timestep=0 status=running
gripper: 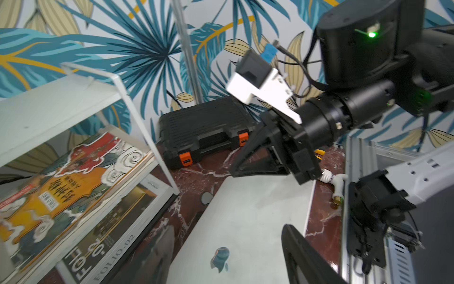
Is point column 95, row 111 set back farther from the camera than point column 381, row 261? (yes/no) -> no
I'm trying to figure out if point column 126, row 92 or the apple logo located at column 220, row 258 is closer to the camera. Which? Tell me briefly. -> The apple logo located at column 220, row 258.
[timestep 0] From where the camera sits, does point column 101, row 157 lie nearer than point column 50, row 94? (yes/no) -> no
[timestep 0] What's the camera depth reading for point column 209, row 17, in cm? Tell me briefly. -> Somewhere near 62.1 cm.
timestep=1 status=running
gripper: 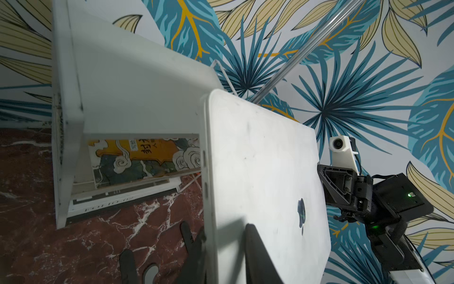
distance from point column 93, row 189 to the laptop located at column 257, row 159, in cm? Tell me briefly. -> About 27.7 cm.
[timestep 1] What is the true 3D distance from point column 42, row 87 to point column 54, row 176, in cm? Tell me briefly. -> ~19.6 cm
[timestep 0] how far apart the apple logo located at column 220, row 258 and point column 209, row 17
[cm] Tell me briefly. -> About 73.0 cm apart.
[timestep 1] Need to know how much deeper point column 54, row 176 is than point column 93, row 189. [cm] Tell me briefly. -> Just about 12.7 cm.
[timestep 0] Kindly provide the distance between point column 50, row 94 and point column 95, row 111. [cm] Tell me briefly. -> roughly 12.7 cm
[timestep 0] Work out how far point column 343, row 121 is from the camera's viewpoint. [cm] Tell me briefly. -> It's roughly 17.9 cm from the lens.
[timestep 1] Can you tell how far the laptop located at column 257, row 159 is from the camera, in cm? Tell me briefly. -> Estimated at 11.4 cm.
